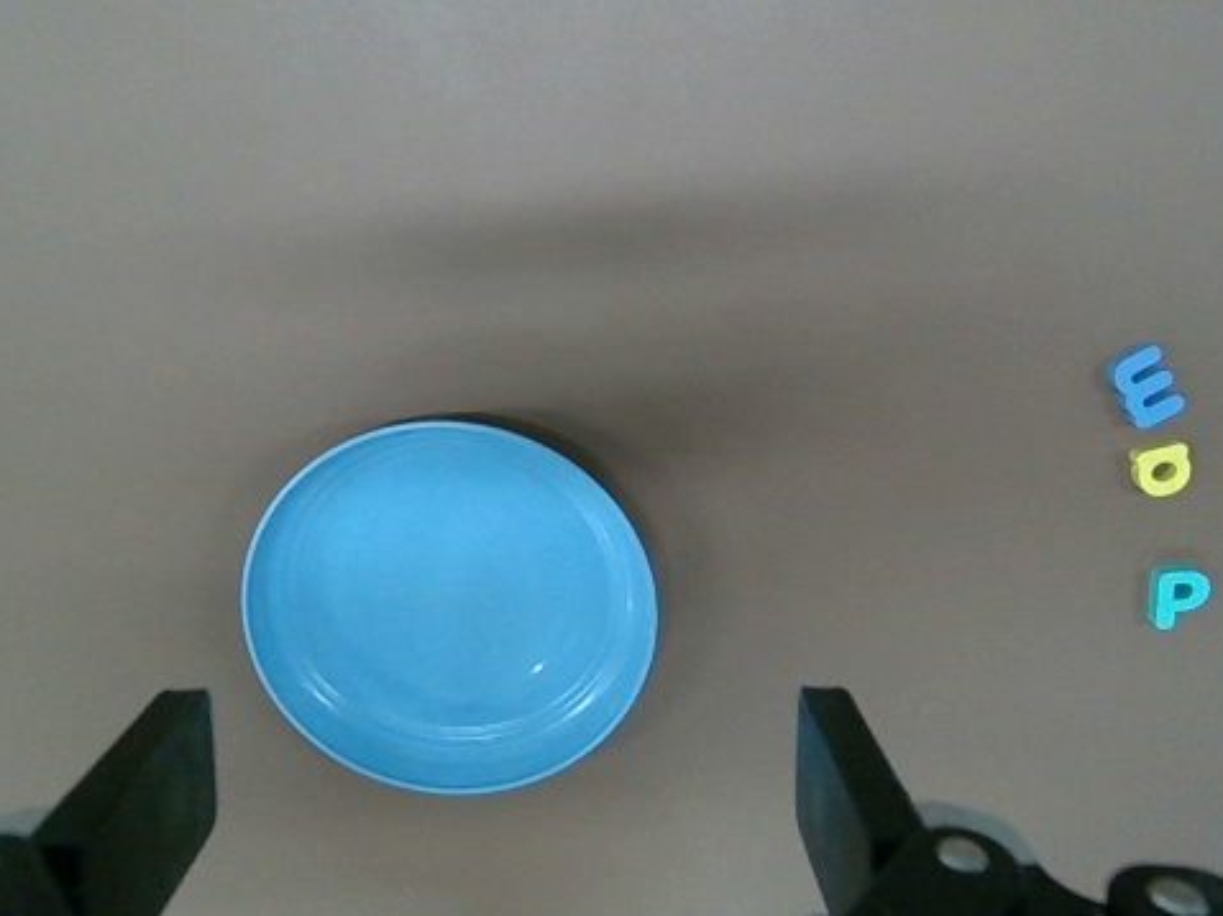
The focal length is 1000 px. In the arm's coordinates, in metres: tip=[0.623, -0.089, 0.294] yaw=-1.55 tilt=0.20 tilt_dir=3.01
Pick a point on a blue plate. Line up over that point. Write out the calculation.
Blue plate: at (451, 617)
Spot straight below the gripper: (566, 287)
Offset right in the image ≈ -0.059 m
Offset up in the image ≈ -0.166 m
Image right, in the arm's axes = (cos(yaw), sin(yaw)) = (cos(-1.55), sin(-1.55)) = (0.021, -1.000)
Image up, in the arm's axes = (-sin(yaw), cos(yaw)) = (1.000, 0.021)
Move = offset right * image right + offset up * image up = -0.059 * (0.021, -1.000) + (-0.166) * (1.000, 0.021) = (-0.167, 0.056) m
Goal = tip + move = (0.623, -0.089) + (-0.167, 0.056) = (0.456, -0.033) m
Length of the move = sqrt((-0.167)^2 + 0.056^2) = 0.176 m
Already lined up (within 0.02 m)? 0.176 >= 0.02, so no
